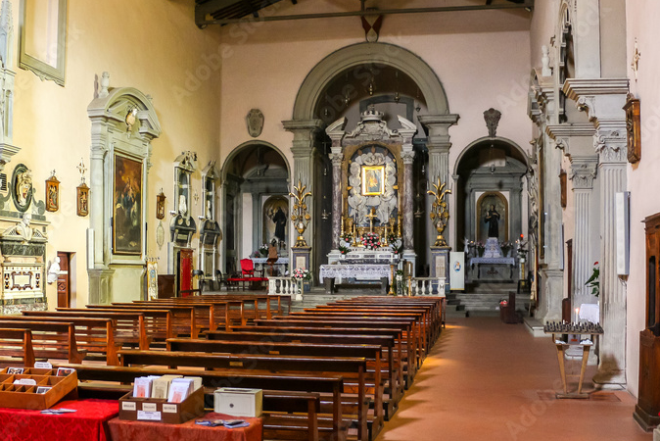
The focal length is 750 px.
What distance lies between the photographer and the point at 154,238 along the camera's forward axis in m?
17.2

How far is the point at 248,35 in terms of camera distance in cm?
2268

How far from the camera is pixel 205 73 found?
69.6ft

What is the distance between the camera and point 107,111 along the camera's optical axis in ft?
48.0

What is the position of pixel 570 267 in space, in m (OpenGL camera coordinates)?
(3.76, -0.74, -11.94)

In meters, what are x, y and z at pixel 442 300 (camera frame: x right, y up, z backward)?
(2.20, -1.58, -14.83)

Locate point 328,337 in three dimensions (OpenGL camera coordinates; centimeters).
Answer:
(-1, -103, -653)

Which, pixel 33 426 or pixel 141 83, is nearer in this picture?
pixel 33 426

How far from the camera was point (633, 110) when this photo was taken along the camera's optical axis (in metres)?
7.26

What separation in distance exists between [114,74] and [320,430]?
12.8 m

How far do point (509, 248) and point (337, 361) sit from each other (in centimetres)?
1810

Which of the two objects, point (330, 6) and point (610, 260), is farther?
point (330, 6)

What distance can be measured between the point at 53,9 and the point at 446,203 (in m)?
11.6

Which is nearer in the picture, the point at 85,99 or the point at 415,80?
the point at 85,99

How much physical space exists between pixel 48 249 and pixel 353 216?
10501 millimetres

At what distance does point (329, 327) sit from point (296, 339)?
2.79 ft

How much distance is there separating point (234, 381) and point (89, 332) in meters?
4.06

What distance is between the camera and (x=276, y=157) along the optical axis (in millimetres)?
24784

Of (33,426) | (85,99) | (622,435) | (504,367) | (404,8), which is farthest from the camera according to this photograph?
(404,8)

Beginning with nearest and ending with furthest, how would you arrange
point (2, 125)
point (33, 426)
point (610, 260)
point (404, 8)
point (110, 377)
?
point (33, 426) → point (110, 377) → point (610, 260) → point (2, 125) → point (404, 8)

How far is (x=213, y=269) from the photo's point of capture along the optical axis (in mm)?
20946

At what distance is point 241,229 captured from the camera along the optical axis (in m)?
24.5

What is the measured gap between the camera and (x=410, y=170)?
21391 mm
